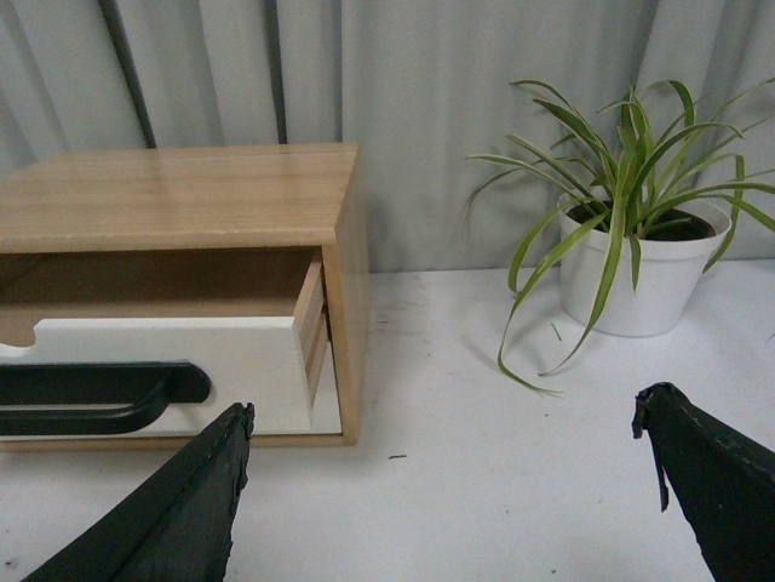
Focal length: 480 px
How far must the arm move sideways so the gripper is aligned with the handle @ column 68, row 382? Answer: Left 18.2 cm
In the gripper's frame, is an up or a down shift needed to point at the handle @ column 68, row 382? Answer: Down
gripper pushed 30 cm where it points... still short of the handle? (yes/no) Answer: No
